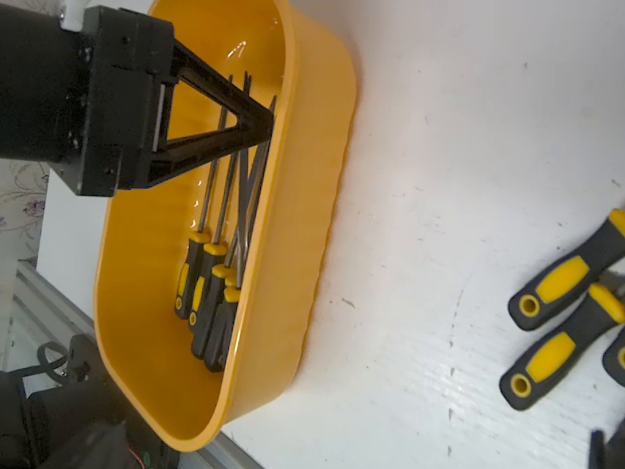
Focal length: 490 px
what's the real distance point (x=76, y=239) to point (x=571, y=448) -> They're about 50.7 centimetres apart.
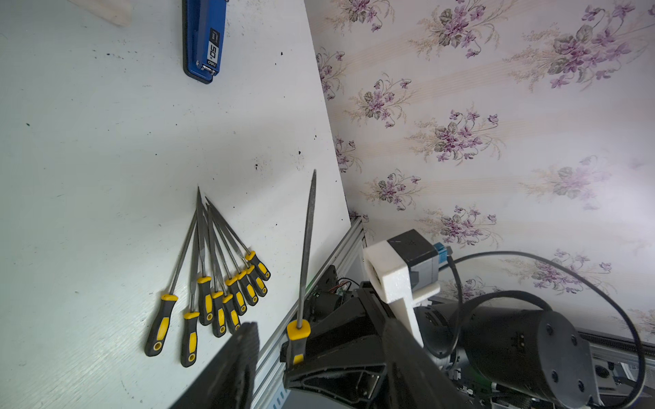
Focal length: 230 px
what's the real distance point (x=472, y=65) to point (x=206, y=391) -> They're about 63.8 centimetres apart.
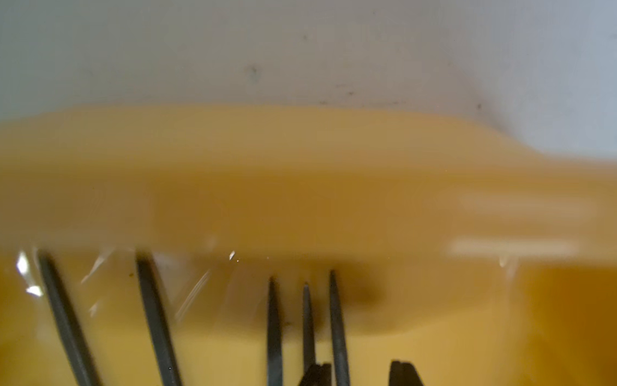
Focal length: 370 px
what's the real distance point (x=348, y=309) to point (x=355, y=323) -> They're about 0.5 centimetres apart.
